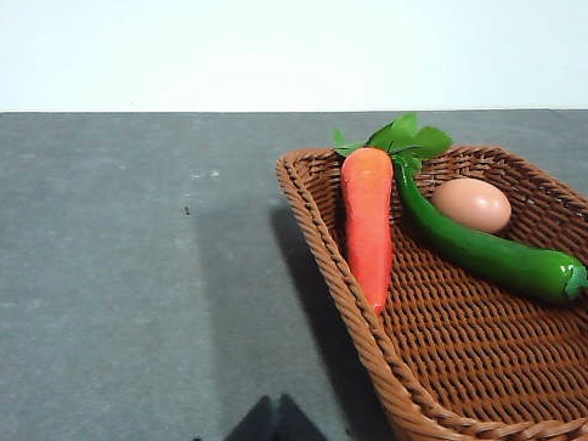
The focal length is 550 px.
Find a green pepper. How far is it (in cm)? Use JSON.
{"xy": [549, 276], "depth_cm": 33.4}
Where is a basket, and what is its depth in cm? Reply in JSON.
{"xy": [505, 391], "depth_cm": 29.0}
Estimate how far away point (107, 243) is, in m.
0.43
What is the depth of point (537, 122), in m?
0.75
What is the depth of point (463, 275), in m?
0.38
